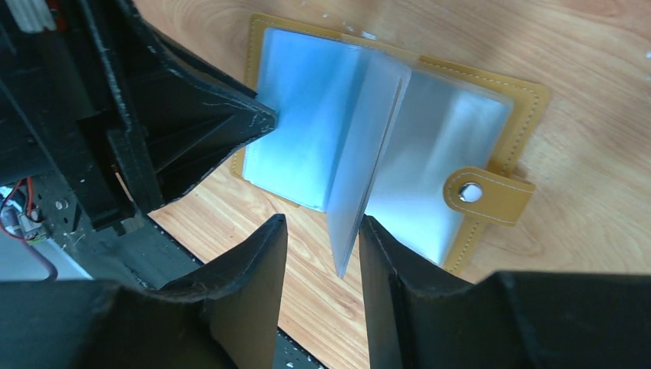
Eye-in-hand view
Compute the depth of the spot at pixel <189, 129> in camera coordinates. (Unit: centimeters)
about 14.7 centimeters

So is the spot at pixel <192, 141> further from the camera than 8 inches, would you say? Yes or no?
no

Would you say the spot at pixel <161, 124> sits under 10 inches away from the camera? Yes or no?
yes

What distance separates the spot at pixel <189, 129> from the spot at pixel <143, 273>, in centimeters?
about 21.9 centimeters

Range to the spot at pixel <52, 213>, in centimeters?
about 33.4 centimeters

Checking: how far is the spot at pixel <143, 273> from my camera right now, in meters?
about 0.304 meters

